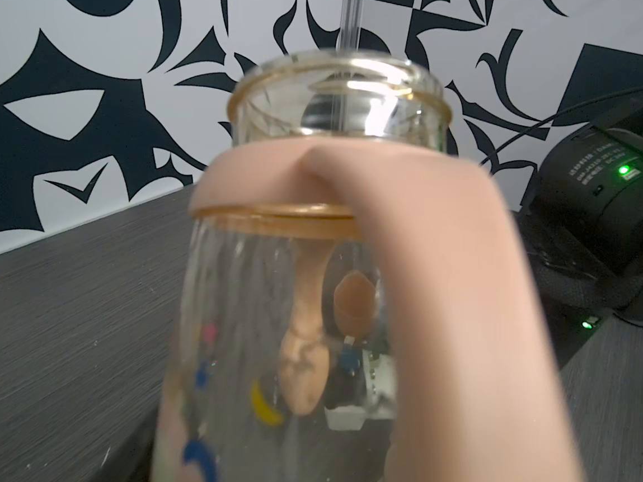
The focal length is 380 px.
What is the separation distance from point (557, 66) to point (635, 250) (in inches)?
23.55

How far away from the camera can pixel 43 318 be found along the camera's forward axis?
43.7 cm

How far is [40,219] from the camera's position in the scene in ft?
1.811

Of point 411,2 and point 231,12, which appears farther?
point 411,2

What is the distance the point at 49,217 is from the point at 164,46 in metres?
0.298

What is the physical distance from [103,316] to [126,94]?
1.035 ft

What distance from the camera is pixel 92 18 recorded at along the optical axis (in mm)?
481

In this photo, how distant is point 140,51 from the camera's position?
0.546 metres

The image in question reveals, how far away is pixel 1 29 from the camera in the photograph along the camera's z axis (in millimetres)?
425

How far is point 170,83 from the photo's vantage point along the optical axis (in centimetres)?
60.2

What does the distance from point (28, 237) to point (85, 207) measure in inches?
3.18

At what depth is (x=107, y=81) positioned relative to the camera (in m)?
0.532

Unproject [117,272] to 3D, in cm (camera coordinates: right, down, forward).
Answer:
(-26.6, 3.6, 50.3)

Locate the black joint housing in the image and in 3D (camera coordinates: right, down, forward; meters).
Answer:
(641, 189), at (0.147, -0.023, 0.168)

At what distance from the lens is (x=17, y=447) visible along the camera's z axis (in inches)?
13.31

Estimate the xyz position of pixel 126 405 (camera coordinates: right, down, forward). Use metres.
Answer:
(-0.183, 0.143, 0.374)

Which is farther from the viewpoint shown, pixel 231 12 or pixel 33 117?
pixel 231 12

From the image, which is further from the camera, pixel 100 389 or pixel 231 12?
pixel 231 12
